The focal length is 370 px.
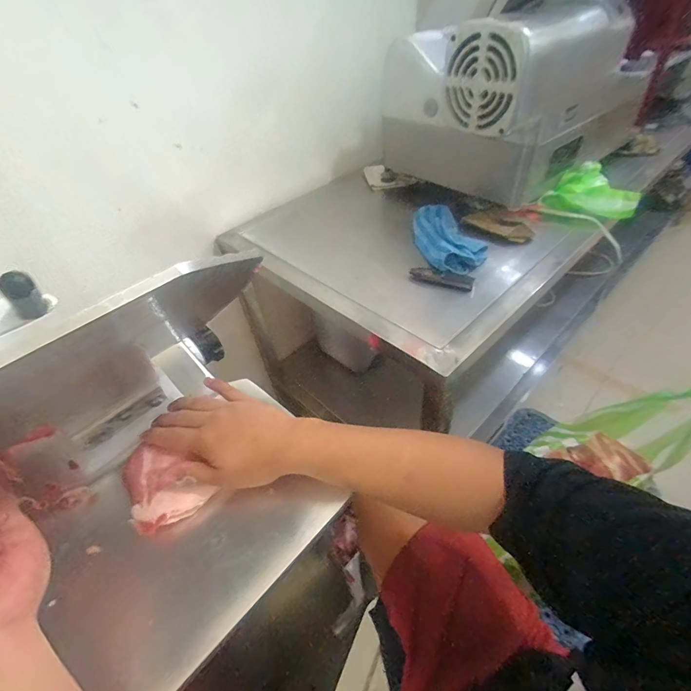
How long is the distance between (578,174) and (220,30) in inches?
34.51

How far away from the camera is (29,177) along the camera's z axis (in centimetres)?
63.7

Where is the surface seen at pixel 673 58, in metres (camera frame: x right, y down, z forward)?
(0.840, -0.736, 0.955)

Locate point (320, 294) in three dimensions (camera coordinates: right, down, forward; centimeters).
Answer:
(-4.7, -9.5, 69.7)

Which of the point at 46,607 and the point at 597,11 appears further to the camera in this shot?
the point at 597,11

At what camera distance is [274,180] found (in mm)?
1047

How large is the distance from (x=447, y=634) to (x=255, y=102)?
3.765ft

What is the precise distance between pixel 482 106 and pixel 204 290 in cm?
57.2

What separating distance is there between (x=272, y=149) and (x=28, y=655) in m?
1.059

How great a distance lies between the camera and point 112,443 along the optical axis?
0.440m

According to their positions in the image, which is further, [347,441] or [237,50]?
[237,50]

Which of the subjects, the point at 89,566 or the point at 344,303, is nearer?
the point at 89,566

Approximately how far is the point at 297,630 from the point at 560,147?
1195 millimetres

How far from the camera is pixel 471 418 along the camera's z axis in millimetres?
1248

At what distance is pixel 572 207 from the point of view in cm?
83.7

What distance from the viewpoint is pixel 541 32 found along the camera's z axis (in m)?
0.834

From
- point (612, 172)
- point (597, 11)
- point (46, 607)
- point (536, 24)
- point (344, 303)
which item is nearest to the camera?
point (46, 607)

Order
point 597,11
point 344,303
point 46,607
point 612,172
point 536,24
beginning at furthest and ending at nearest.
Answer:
1. point 612,172
2. point 536,24
3. point 597,11
4. point 344,303
5. point 46,607

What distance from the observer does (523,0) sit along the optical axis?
82.8 cm

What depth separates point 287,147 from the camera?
101.9cm

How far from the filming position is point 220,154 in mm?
910

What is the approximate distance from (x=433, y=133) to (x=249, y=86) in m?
0.467

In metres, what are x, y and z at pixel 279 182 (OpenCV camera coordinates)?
(-0.187, -0.461, 1.056)
